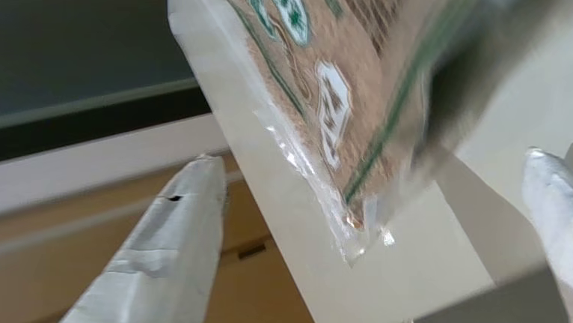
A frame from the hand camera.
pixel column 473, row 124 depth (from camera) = 17.4 centimetres
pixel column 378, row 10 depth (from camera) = 14.3 centimetres
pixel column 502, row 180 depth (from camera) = 17.8 centimetres
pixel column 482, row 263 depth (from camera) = 19.8 centimetres
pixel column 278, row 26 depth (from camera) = 21.5 centimetres
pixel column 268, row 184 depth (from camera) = 37.8 centimetres
